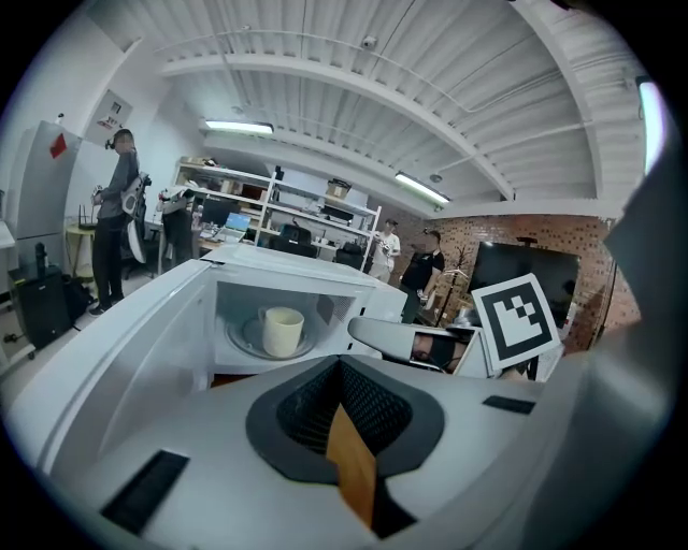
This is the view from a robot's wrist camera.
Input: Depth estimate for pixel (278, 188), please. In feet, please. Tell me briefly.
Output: Pixel (278, 188) sits about 8.6 feet away.
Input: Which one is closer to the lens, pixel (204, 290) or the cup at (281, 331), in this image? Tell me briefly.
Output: Pixel (204, 290).
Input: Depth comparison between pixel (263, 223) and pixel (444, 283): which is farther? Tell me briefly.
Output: Farther: pixel (444, 283)
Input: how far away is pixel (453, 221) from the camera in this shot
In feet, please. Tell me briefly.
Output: 10.2 feet or so.
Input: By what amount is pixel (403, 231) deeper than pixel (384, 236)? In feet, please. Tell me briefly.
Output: 5.9 feet farther.
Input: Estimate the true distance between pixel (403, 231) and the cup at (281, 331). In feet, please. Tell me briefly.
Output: Roughly 16.7 feet.
